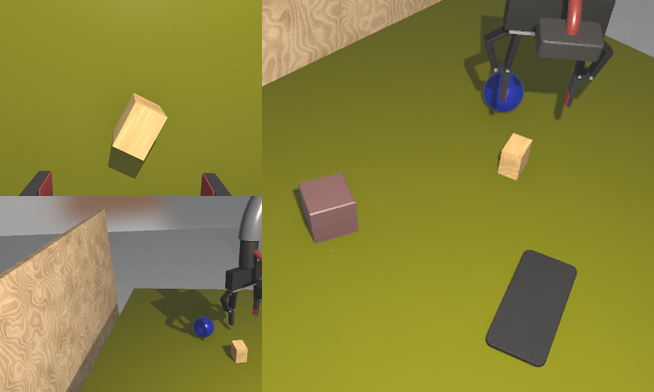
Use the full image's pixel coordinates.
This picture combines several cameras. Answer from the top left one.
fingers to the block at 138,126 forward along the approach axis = 77 millimetres
